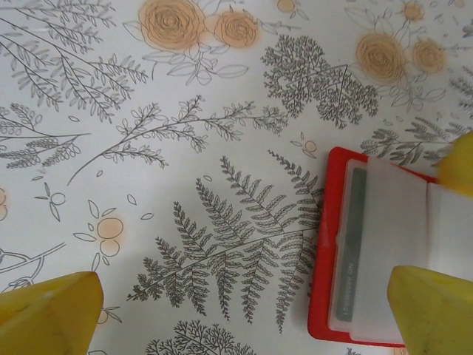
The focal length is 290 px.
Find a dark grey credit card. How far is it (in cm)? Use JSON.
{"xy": [350, 258], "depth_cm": 15.9}
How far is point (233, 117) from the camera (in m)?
0.175
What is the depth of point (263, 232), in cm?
16.6
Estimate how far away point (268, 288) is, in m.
0.161
